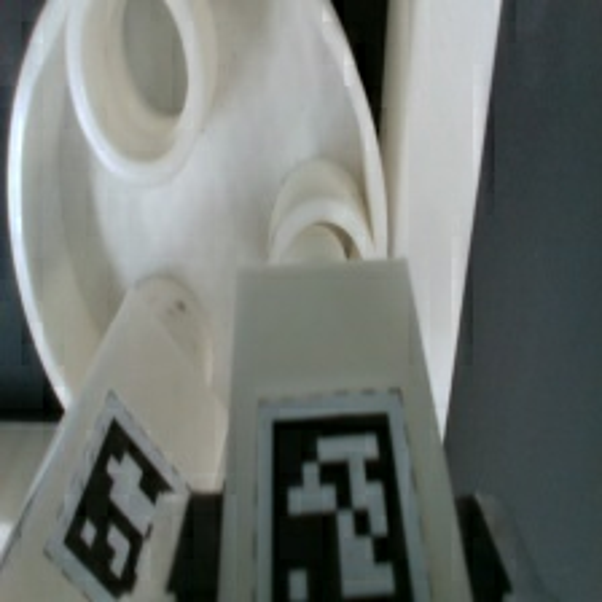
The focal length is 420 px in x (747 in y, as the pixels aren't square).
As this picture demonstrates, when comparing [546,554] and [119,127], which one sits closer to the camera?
[119,127]

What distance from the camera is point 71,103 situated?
0.393 feet

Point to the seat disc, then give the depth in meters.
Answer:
(108, 216), 0.132 meters

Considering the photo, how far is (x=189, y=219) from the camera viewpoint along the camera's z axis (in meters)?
0.133

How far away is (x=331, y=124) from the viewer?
4.88 inches

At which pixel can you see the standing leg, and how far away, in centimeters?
(122, 479), 9.9 centimeters

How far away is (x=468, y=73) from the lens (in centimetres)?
10.2

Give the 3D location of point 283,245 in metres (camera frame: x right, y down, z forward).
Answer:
(-0.006, -0.008, 0.113)

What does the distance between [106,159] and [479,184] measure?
0.113m

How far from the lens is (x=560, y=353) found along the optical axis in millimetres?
159

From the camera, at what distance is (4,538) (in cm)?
13.7

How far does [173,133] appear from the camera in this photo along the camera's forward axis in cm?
11.5

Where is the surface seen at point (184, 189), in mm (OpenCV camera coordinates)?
(-37, -18, 130)

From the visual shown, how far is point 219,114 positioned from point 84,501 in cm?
6.8

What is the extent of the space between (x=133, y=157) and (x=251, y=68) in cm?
3.5

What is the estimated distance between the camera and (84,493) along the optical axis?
0.093m

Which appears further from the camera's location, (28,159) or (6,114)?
(6,114)

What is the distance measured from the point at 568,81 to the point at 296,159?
0.086m

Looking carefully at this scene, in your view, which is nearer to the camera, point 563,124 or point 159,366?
point 159,366
